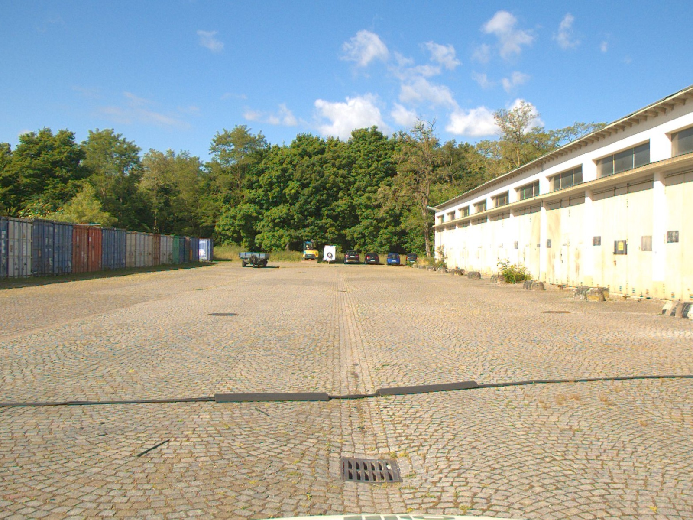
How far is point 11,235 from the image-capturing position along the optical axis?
30.3m

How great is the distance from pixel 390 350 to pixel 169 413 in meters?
5.07

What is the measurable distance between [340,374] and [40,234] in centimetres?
2840

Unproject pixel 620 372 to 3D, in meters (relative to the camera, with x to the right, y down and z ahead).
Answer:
(3.42, 1.33, 8.64)

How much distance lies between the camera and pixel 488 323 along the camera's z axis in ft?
48.1

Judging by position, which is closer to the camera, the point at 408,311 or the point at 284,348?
the point at 284,348

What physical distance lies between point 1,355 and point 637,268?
766 inches

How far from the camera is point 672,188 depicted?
67.6 ft

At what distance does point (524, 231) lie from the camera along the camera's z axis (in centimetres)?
3680

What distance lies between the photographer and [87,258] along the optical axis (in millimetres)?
39845

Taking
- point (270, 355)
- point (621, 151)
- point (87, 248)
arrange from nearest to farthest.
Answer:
point (270, 355) → point (621, 151) → point (87, 248)

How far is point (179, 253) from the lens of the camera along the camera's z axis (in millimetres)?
64491

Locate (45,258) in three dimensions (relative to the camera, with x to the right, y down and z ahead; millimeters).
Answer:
(-14436, -92, 33924)

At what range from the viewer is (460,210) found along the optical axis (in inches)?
2234

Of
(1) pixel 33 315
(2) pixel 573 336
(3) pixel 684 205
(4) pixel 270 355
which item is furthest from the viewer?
(3) pixel 684 205

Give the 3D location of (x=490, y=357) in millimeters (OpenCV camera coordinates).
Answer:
(2092, 1344, 10130)

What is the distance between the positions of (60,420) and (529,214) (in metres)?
32.2

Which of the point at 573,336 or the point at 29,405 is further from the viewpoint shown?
the point at 573,336

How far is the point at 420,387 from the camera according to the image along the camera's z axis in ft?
25.9

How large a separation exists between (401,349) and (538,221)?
2495 centimetres

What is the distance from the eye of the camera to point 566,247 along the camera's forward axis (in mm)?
30138

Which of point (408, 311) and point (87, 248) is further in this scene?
point (87, 248)

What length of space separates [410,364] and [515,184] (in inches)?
1192
